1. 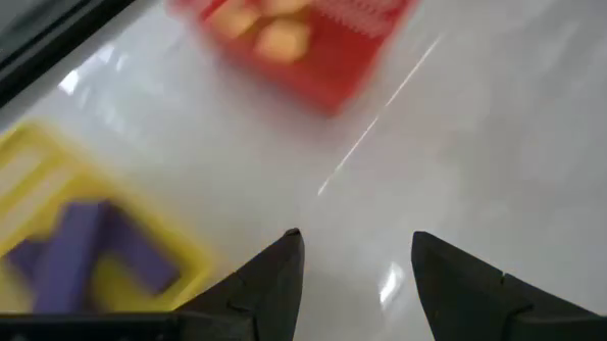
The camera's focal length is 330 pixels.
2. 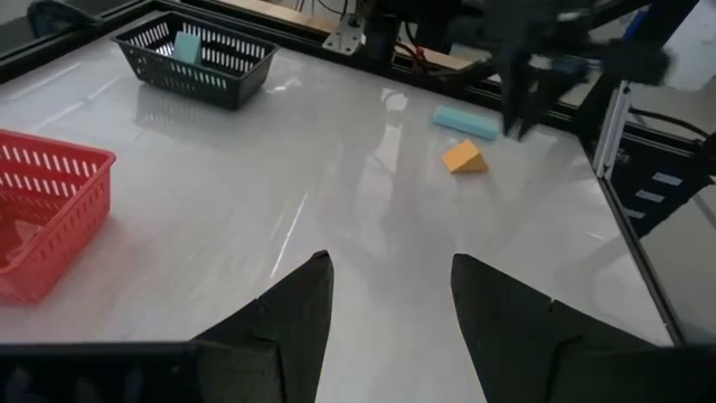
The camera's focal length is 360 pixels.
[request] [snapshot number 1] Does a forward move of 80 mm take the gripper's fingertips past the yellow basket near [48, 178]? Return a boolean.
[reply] False
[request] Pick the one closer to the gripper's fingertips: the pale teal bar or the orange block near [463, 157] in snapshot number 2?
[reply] orange block
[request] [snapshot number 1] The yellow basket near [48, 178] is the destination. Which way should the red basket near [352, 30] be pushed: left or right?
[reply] left
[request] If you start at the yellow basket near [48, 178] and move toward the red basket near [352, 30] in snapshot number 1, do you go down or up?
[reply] up
